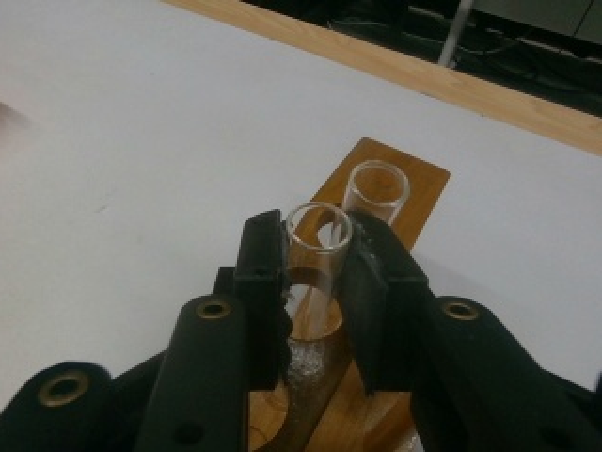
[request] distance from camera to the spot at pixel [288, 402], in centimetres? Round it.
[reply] 8 cm
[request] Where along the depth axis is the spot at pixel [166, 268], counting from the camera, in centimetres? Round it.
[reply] 21 cm
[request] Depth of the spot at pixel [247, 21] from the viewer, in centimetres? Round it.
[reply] 45 cm
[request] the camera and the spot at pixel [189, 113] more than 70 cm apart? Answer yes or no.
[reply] no
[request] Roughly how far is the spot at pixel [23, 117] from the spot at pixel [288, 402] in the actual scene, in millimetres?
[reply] 302 mm
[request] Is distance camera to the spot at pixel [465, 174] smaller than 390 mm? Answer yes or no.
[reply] yes
